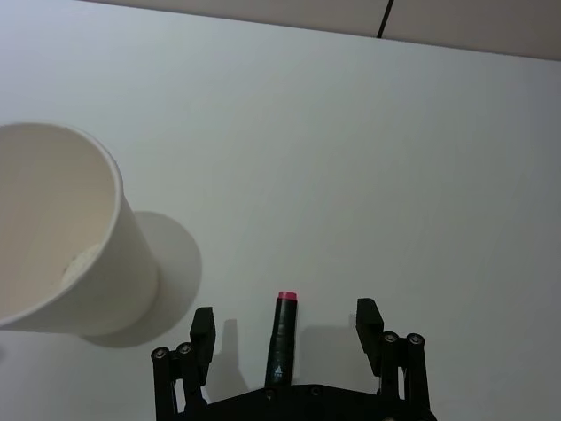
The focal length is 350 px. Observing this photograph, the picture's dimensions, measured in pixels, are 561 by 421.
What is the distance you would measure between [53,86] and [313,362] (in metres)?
0.326

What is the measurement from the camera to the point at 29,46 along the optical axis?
333 mm

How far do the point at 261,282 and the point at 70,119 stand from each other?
0.726ft

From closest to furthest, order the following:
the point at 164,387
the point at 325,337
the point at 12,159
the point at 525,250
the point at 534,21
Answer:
the point at 164,387 → the point at 12,159 → the point at 325,337 → the point at 525,250 → the point at 534,21

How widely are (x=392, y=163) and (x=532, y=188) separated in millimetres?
125

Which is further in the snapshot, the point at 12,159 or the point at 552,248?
the point at 552,248

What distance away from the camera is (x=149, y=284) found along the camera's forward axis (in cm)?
21.5

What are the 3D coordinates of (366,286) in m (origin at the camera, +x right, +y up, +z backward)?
(0.064, -0.057, -0.259)

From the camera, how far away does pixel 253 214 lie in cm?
27.6

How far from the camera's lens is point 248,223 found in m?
0.272

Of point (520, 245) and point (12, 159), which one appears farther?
point (520, 245)

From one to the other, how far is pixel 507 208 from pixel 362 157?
129 mm

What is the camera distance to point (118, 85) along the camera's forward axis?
32.2 centimetres

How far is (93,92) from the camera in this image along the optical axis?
0.317 metres

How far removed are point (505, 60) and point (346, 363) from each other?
34.4 centimetres

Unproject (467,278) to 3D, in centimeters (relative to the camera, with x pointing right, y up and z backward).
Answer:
(14.4, -5.2, -26.8)

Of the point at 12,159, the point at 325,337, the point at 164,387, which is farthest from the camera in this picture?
the point at 325,337

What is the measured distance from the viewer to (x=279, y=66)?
0.344 meters

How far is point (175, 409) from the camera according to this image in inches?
4.77

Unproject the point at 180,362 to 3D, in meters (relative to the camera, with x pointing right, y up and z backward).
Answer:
(-0.041, -0.061, -0.140)

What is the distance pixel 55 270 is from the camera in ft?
0.706

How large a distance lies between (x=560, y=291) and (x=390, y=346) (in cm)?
21.1

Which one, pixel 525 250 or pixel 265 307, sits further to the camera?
pixel 525 250
